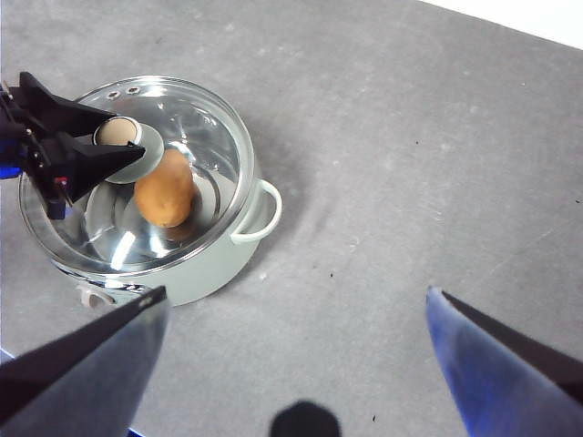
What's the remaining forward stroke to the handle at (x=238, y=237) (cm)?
Roughly 26.4 centimetres ahead of the tips.
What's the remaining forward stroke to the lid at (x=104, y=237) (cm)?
Roughly 33.7 centimetres ahead of the tips.
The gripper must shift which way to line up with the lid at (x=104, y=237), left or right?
Left, as far as I can tell.
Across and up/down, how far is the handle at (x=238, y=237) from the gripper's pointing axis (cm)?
Shift 6.1 centimetres to the left and 9.6 centimetres down.
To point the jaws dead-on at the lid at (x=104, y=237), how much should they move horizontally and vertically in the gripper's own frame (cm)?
Aligning the claw with the lid at (x=104, y=237) in the gripper's frame takes 23.2 centimetres to the left and 12.9 centimetres down.
